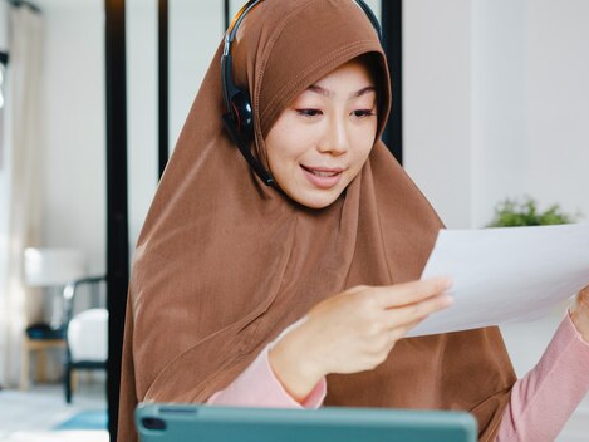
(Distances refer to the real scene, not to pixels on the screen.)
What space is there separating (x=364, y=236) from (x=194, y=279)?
0.75 feet

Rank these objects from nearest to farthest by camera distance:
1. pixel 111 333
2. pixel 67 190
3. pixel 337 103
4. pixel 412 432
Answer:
pixel 412 432 < pixel 337 103 < pixel 111 333 < pixel 67 190

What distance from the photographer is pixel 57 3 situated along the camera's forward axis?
530cm

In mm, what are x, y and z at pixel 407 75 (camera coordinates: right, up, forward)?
(319, 410, 2042)

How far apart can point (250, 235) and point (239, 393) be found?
286mm

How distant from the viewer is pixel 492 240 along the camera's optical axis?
0.64m

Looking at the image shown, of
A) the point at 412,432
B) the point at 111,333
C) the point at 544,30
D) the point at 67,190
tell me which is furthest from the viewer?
the point at 67,190

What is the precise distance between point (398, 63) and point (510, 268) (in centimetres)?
148

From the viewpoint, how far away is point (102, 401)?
15.8ft

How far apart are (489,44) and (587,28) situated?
0.34 metres

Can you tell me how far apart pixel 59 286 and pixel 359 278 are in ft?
16.1

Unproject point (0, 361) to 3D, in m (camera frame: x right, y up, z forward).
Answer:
(-2.12, -1.01, 5.23)

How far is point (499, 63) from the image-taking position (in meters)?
2.57

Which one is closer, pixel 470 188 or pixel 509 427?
pixel 509 427

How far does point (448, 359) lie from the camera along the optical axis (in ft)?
3.21

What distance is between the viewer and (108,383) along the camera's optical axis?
1899 millimetres

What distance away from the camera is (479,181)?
8.00ft

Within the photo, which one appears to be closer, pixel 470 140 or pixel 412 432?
pixel 412 432

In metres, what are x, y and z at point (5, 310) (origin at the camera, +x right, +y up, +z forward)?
(-2.07, -0.64, 5.19)

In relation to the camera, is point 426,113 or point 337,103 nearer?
point 337,103

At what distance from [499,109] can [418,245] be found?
1744 millimetres

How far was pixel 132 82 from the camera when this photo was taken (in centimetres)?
208

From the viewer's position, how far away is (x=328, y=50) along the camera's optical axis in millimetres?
830
